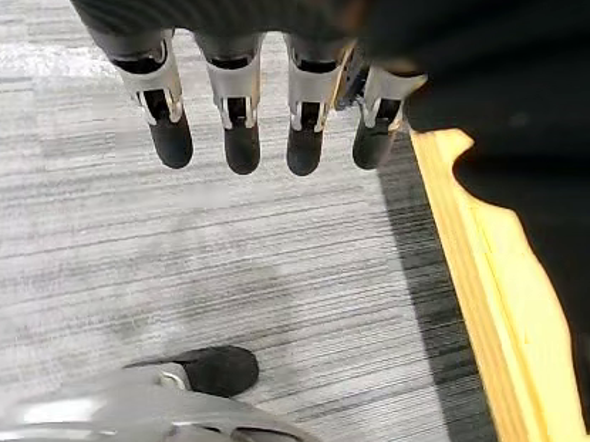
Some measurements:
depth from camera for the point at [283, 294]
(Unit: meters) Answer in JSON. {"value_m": 0.599}
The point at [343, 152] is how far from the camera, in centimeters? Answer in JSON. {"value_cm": 69.6}
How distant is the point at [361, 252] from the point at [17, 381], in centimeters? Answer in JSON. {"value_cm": 48.1}
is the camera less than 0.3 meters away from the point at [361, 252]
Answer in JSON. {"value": false}
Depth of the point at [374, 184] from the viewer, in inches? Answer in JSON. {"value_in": 27.3}
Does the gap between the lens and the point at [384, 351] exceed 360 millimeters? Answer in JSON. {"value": true}
